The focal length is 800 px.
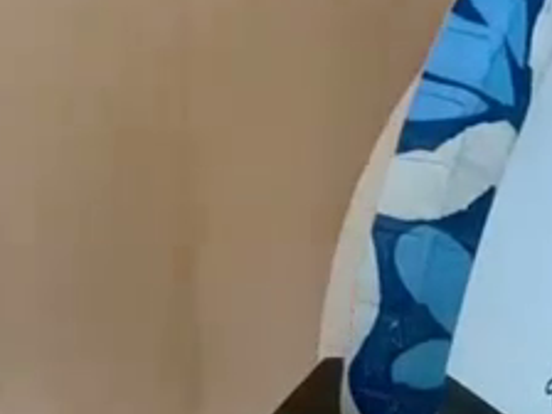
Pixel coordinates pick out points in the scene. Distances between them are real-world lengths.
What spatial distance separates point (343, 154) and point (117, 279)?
0.228 feet

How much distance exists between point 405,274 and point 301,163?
12.4 cm

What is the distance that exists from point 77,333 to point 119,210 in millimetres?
26

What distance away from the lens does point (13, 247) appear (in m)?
0.147

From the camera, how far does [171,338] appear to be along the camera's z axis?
0.181m

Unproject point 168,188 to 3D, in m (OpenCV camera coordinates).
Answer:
(-0.022, -0.004, 0.168)

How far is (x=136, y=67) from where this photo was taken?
155mm

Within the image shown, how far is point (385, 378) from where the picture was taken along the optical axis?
0.244ft

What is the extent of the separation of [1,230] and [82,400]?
0.143ft

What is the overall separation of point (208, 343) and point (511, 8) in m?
0.131

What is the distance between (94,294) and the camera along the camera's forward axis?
0.534 ft

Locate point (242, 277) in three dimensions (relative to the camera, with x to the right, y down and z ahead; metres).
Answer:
(-0.008, 0.017, 0.191)

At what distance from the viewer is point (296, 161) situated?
19.4 centimetres

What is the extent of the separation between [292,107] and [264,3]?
0.025 metres

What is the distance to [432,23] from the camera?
216mm

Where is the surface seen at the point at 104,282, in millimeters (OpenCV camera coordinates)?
(-35, 15, 164)

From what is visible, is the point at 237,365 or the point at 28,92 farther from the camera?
the point at 237,365

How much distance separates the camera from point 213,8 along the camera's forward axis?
0.539 ft

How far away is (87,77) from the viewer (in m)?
0.149
